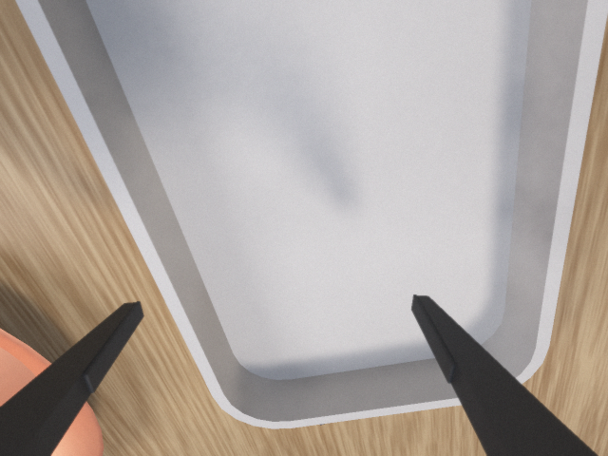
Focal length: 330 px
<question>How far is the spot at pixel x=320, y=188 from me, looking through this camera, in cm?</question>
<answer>Somewhere near 16.0 cm.</answer>
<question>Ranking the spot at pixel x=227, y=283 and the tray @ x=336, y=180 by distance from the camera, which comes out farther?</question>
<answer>Farther: the spot at pixel x=227, y=283</answer>
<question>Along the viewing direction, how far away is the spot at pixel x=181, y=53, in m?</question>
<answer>I'd say 0.134 m.</answer>
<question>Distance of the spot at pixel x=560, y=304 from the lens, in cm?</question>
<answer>19.7 cm or so.</answer>
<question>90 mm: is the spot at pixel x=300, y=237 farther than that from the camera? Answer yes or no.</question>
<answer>yes</answer>
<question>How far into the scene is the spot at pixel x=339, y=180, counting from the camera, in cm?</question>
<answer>Around 15.8 cm.</answer>
